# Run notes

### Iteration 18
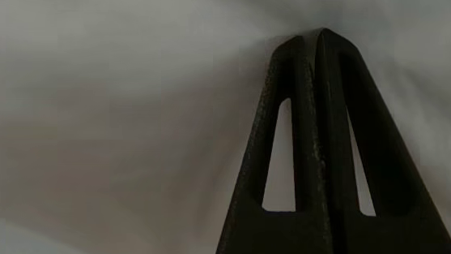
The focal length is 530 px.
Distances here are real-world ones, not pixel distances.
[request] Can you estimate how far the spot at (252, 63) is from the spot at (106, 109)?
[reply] around 1.8 inches
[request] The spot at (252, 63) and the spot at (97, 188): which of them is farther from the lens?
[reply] the spot at (97, 188)

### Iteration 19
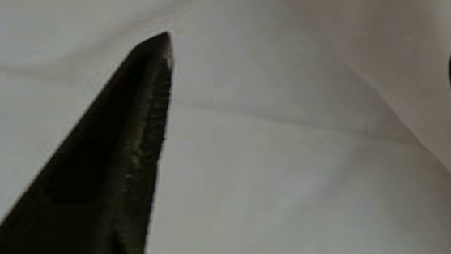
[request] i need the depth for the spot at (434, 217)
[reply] around 10.2 inches
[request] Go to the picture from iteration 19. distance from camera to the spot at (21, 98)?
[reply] around 8.4 inches
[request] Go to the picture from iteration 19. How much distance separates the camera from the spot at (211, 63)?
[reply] around 8.9 inches
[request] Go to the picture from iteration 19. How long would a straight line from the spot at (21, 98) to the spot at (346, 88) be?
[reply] around 5.5 inches
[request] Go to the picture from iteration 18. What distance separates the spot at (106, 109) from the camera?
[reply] around 6.3 inches
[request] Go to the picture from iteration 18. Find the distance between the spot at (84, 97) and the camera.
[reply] around 6.2 inches
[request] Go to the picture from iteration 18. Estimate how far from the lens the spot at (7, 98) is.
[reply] around 6.4 inches
